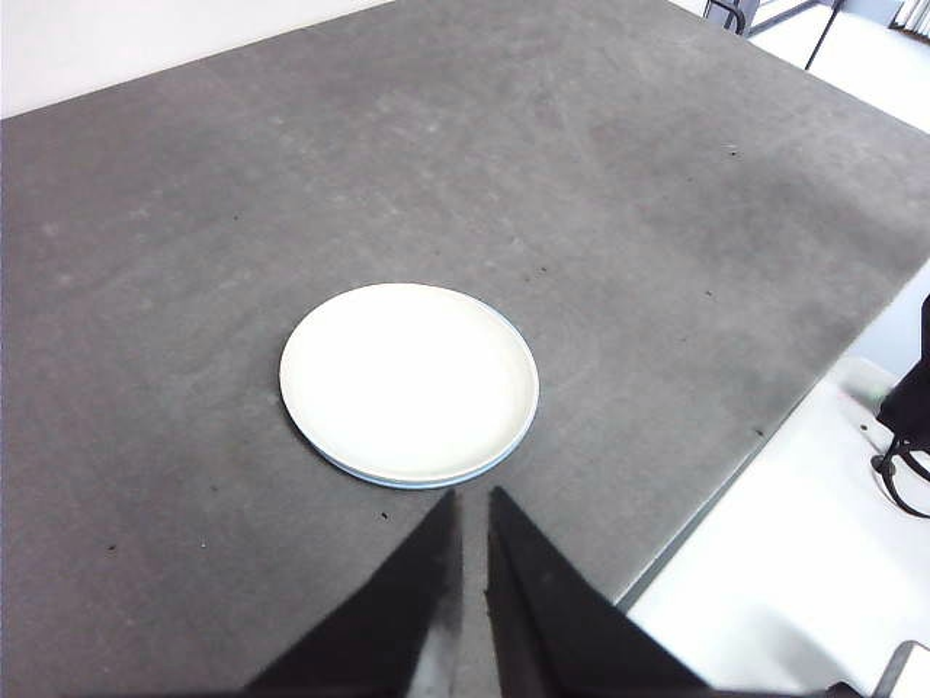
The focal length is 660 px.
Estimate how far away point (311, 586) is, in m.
0.444
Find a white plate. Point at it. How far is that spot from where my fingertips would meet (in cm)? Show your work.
Where the fingertips would meet: at (481, 508), depth ≈ 12.3 cm
White plate: at (411, 381), depth ≈ 55.2 cm
Ahead = object depth - fingertip depth = 55.2 - 12.3 = 42.9 cm
Right of the fingertips ≈ -5.5 cm
Down from the fingertips ≈ -0.3 cm
Distance = sqrt(ahead^2 + right^2 + down^2) = sqrt(42.9^2 + (-5.5)^2 + (-0.3)^2) = 43.3 cm
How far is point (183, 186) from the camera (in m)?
0.680
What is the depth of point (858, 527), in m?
0.512
